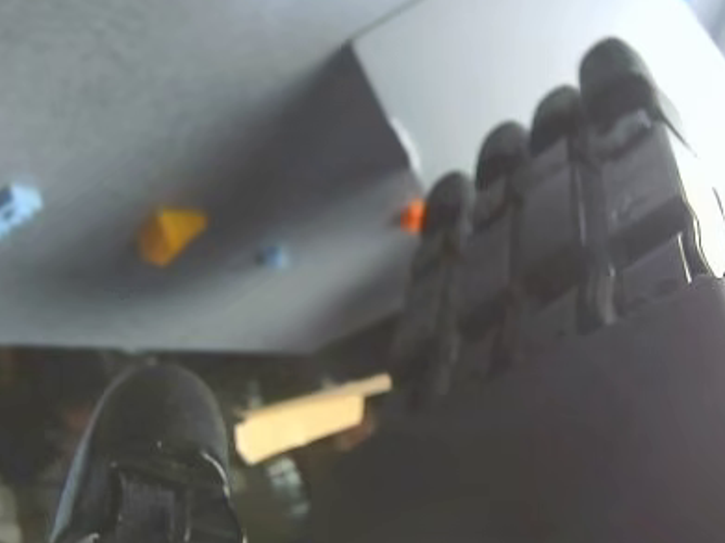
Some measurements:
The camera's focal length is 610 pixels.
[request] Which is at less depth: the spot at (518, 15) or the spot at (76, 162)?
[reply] The spot at (518, 15)
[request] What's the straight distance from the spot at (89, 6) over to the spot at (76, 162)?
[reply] 10.3 centimeters
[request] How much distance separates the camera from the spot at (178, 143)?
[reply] 33.9 centimeters
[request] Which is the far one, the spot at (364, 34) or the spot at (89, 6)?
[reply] The spot at (364, 34)
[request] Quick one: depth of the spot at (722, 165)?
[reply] 23.4 centimeters
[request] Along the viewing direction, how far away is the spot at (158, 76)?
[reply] 28.6 centimeters
